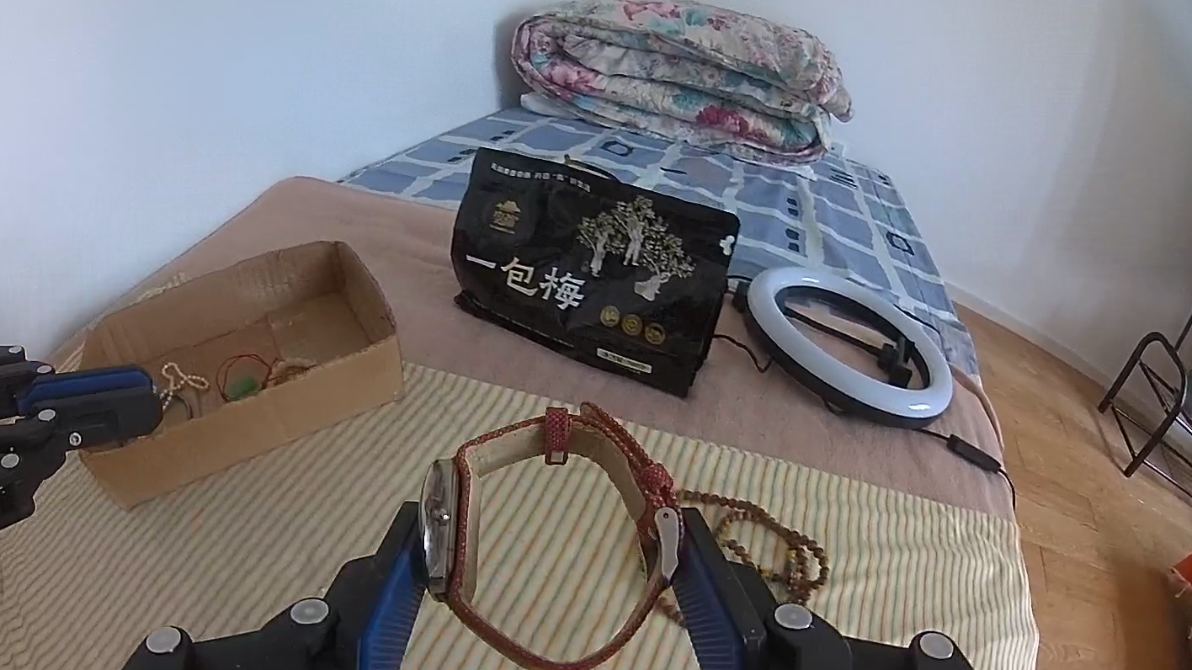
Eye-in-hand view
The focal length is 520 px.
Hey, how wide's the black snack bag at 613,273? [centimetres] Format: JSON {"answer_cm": 14.8}
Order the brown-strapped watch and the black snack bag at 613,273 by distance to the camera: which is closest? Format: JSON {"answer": "brown-strapped watch"}
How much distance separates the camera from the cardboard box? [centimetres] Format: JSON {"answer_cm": 45.3}
